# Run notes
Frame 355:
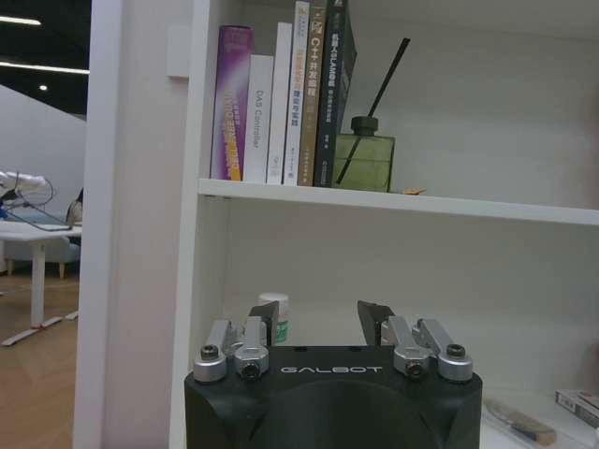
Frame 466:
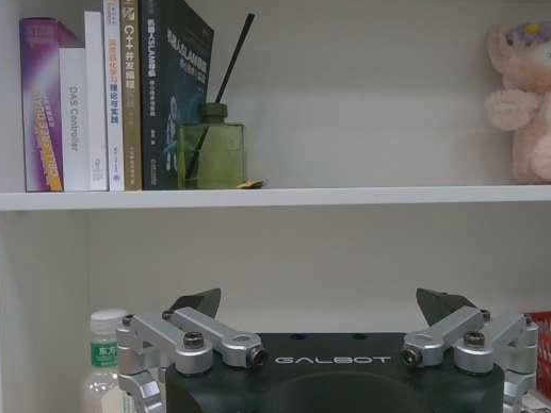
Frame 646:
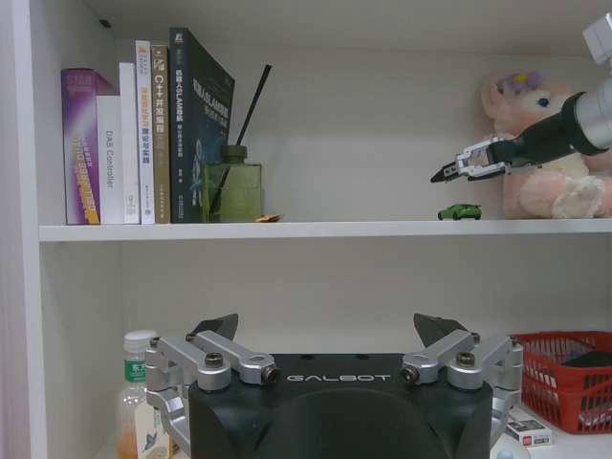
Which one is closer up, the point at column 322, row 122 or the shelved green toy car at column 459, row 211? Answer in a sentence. Of the point at column 322, row 122 and the shelved green toy car at column 459, row 211, nearest the camera position is the shelved green toy car at column 459, row 211.
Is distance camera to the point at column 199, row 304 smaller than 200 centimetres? Yes
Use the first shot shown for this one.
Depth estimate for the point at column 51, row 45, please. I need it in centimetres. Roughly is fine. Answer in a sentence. The point at column 51, row 45 sits 509 centimetres from the camera.
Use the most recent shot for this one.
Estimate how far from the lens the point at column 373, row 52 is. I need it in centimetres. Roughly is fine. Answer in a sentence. The estimated depth of the point at column 373, row 52 from the camera is 70 centimetres.
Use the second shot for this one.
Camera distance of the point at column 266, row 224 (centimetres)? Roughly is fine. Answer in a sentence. The point at column 266, row 224 lies at roughly 70 centimetres from the camera.
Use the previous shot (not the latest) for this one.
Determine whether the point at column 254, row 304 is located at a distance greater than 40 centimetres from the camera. Yes
